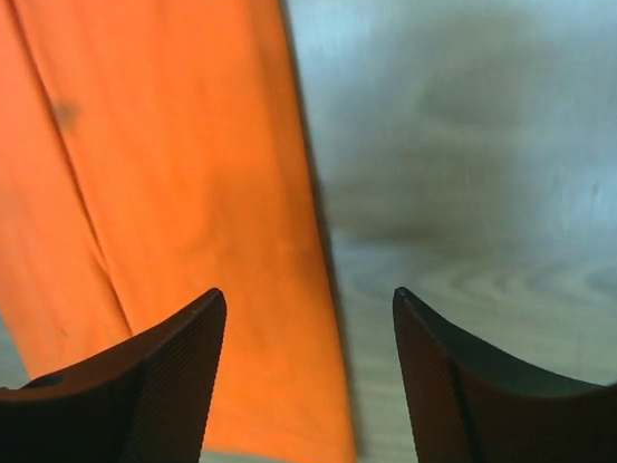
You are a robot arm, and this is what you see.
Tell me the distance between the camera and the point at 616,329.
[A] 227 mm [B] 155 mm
B
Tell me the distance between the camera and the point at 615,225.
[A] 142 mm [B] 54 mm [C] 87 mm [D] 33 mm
A
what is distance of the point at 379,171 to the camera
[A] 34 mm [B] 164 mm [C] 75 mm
B
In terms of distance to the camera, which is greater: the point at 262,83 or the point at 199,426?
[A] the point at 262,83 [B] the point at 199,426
A
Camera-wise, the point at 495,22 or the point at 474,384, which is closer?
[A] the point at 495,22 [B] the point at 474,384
B
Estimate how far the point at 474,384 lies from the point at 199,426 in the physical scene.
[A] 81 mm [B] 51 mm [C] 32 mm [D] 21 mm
A
